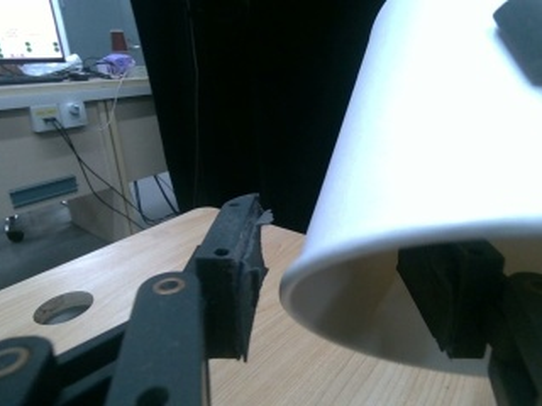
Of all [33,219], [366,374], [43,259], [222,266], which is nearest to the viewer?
[222,266]

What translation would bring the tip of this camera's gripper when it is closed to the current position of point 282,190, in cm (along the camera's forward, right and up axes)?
(132.4, 2.9, 5.7)

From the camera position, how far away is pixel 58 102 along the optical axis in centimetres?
130.5

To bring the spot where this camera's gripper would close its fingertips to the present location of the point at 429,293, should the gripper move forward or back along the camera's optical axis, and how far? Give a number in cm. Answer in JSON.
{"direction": "back", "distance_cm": 3.2}

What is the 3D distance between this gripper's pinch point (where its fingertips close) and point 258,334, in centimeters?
22.3

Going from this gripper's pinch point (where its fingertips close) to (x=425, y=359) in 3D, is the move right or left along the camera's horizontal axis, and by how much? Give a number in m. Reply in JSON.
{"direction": "right", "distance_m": 0.035}

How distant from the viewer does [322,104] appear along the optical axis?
3.905ft

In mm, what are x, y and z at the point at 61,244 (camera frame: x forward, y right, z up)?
(1736, -954, -190)

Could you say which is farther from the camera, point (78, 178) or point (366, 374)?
point (78, 178)

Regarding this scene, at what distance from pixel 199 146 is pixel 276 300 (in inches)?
44.20

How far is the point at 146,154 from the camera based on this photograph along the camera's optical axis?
1.610 metres

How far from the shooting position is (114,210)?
5.214 feet

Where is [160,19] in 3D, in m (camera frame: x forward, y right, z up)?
(1.246, -0.368, 0.614)

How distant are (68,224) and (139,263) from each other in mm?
1752

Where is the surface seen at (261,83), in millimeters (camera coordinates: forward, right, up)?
(1315, -31, 426)

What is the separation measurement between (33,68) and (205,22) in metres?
0.817

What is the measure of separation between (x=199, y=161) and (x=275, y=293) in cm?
112.2

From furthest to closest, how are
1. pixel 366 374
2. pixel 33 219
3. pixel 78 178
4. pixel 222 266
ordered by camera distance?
pixel 33 219 → pixel 78 178 → pixel 366 374 → pixel 222 266

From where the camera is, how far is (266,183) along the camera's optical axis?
147.7cm

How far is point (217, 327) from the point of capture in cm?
7.9

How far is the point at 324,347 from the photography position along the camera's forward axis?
0.949ft

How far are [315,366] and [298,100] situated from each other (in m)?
1.079

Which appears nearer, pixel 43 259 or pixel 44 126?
pixel 44 126

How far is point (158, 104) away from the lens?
1346 millimetres

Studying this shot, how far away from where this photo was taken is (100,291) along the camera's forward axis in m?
0.379

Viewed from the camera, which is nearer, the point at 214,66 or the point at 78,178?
the point at 214,66

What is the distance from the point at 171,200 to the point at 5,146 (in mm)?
715
